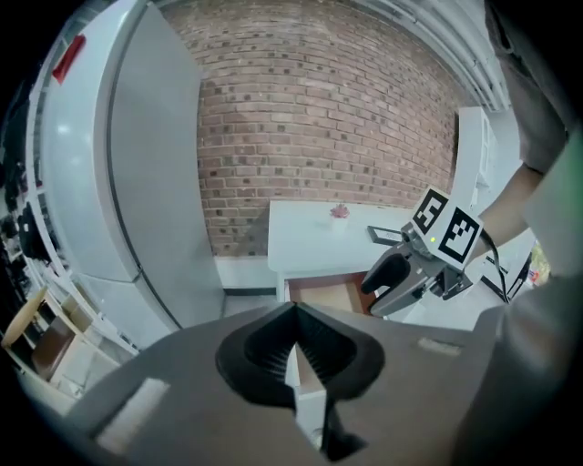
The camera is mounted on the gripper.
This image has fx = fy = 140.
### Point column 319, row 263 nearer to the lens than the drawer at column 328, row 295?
Yes

